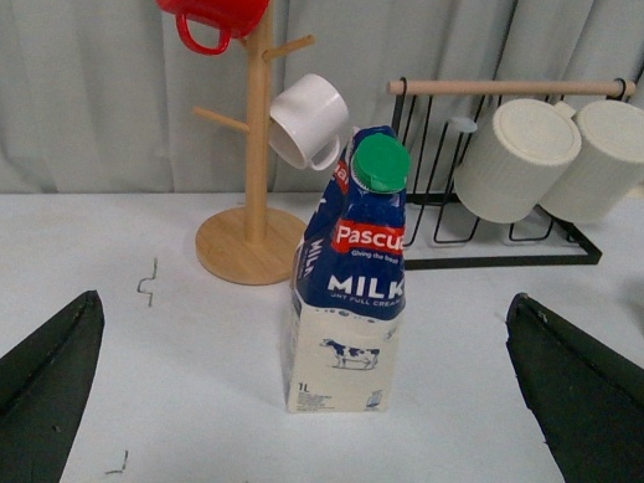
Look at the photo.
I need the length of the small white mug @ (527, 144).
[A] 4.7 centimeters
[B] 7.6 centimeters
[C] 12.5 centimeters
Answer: [C] 12.5 centimeters
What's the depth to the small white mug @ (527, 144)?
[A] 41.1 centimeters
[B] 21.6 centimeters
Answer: [A] 41.1 centimeters
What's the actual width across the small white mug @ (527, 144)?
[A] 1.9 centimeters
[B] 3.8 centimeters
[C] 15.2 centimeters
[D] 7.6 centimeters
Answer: [D] 7.6 centimeters
